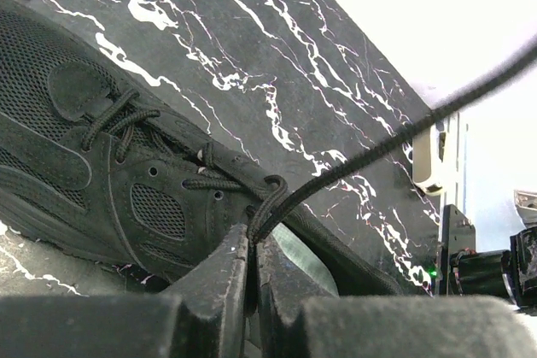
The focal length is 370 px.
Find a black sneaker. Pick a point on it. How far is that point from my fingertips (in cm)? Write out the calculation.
Where the fingertips would meet: at (251, 234), depth ≈ 14.9 cm
Black sneaker: at (66, 149), depth ≈ 15.5 cm
Forward = object depth - fingertip depth = 15.5 - 14.9 = 0.6 cm
Right of the fingertips ≈ -7.8 cm
Down from the fingertips ≈ -3.5 cm
Distance = √(forward² + right² + down²) = √(0.6² + (-7.8)² + (-3.5)²) = 8.6 cm
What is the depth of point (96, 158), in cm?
15.8
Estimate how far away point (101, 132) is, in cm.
16.0
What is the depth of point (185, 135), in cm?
17.2
